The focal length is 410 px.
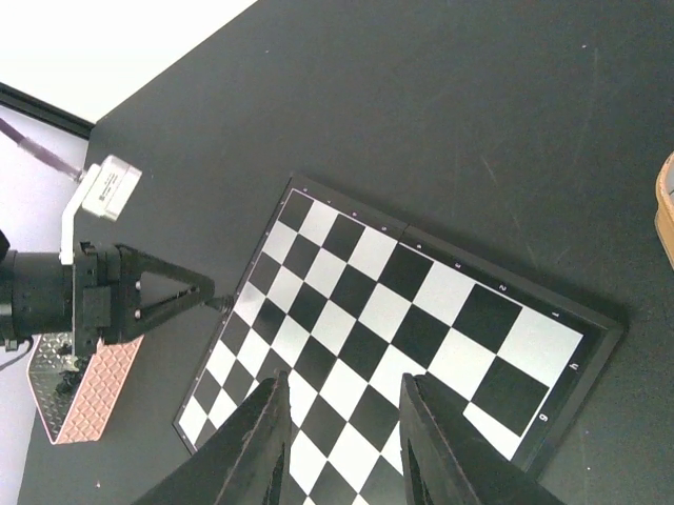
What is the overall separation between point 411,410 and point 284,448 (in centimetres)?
2.8

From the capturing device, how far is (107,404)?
1.659 ft

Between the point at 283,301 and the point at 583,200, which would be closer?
the point at 583,200

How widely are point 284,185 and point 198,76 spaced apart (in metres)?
0.291

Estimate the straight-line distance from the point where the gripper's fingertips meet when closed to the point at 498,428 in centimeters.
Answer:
17.0

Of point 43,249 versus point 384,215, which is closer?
point 384,215

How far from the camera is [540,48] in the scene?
27.8cm

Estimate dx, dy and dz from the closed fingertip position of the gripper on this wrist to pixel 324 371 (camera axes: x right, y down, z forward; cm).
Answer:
(-0.9, 5.4, 21.1)

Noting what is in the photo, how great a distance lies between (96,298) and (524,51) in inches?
13.09

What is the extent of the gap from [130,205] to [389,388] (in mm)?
513

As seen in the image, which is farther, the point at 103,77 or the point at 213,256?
the point at 103,77

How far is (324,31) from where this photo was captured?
16.81 inches

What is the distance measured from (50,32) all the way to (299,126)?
49.8cm

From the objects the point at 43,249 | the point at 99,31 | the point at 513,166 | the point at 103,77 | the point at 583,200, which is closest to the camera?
the point at 583,200

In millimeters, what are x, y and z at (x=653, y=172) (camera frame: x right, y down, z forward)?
(175, -45, 222)

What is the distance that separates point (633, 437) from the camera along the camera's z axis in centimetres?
20.2

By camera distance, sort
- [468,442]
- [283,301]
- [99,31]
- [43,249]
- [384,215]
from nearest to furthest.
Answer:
[468,442]
[384,215]
[283,301]
[99,31]
[43,249]

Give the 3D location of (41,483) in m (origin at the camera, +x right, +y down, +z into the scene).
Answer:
(-0.423, 0.334, 0.592)

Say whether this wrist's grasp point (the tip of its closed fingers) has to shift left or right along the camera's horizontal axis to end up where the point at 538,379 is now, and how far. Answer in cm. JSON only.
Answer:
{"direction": "right", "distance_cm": 10.8}

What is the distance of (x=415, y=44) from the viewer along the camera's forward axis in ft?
1.139

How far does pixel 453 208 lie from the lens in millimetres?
290

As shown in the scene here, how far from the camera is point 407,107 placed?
0.337 metres

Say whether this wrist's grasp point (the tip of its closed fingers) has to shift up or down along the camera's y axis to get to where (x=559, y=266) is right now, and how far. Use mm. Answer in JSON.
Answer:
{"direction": "up", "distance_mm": 26}

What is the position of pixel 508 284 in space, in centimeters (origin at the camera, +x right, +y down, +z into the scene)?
(10.3, 1.8, 24.1)

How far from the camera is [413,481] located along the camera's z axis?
0.277 feet

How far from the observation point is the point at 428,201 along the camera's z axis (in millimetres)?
304

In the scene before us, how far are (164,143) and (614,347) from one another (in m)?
0.586
